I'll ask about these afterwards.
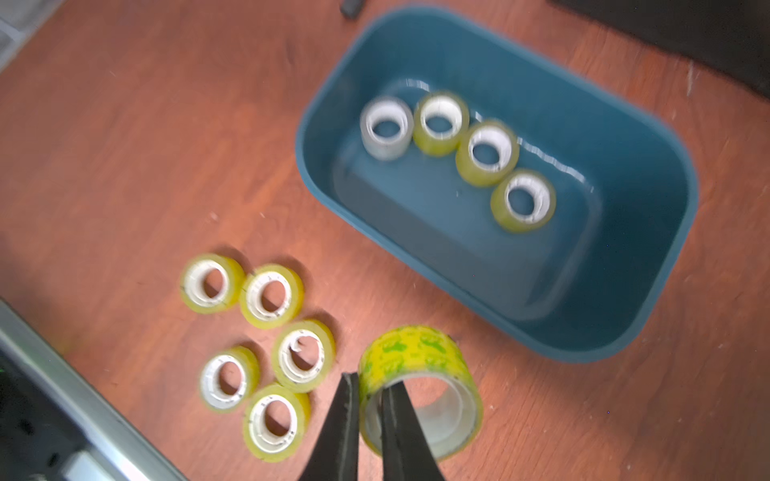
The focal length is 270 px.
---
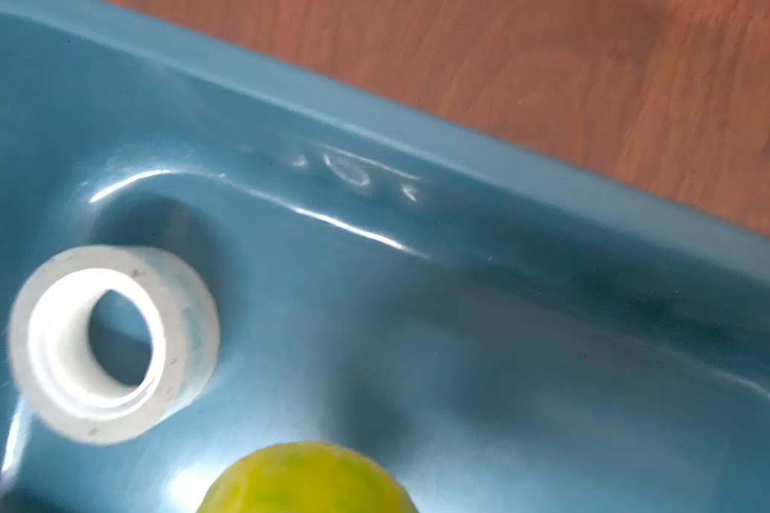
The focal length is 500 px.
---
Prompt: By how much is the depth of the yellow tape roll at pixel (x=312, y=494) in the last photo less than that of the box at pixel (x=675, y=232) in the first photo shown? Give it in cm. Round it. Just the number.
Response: 8

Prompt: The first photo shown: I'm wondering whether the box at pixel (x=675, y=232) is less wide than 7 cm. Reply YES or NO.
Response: NO

